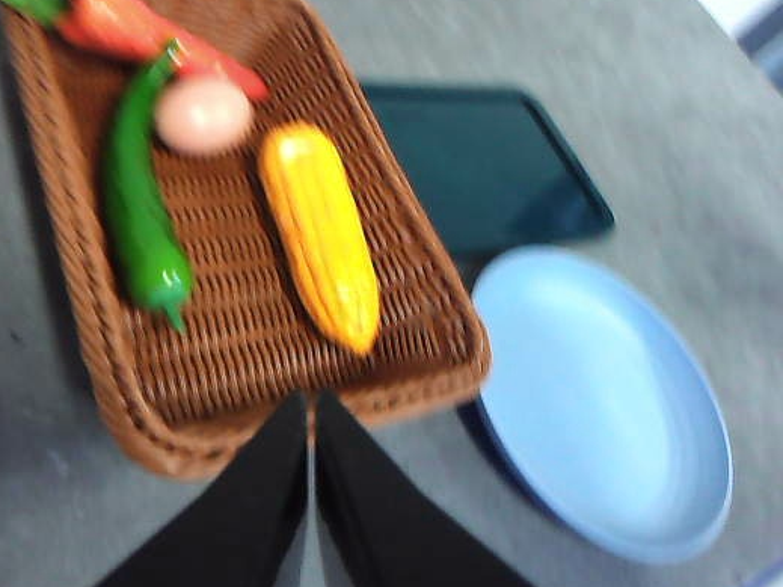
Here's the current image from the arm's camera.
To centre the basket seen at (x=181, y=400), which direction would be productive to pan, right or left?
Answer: left
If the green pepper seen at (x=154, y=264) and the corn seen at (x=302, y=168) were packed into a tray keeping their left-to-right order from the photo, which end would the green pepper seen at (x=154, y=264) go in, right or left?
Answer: left
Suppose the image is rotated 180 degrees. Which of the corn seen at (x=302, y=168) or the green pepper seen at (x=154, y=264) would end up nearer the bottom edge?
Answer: the corn
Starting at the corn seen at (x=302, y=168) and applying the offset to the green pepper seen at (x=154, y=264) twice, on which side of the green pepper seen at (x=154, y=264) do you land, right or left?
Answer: left
